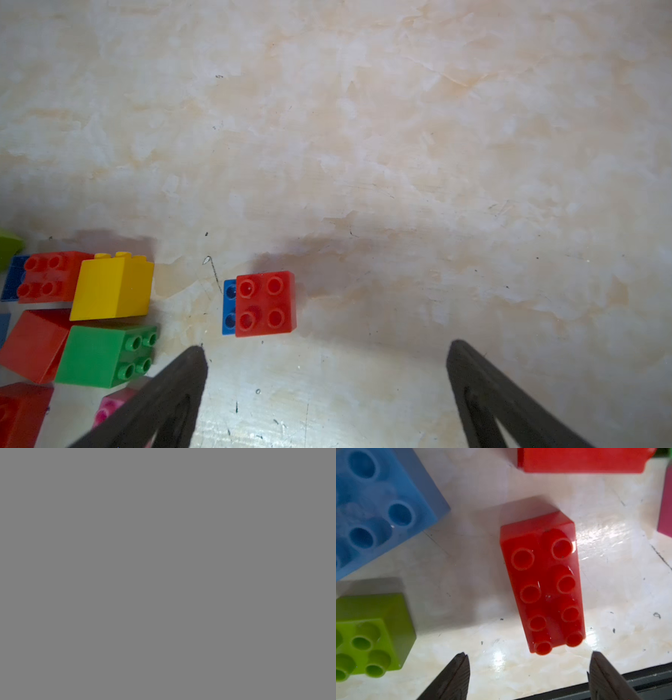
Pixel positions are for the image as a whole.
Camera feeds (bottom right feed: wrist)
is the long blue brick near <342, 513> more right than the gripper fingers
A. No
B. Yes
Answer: A
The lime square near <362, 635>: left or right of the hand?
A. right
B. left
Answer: B
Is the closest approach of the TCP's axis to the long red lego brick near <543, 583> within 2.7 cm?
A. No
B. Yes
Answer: A
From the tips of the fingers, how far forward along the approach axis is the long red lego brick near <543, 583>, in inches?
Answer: 0.3 in.
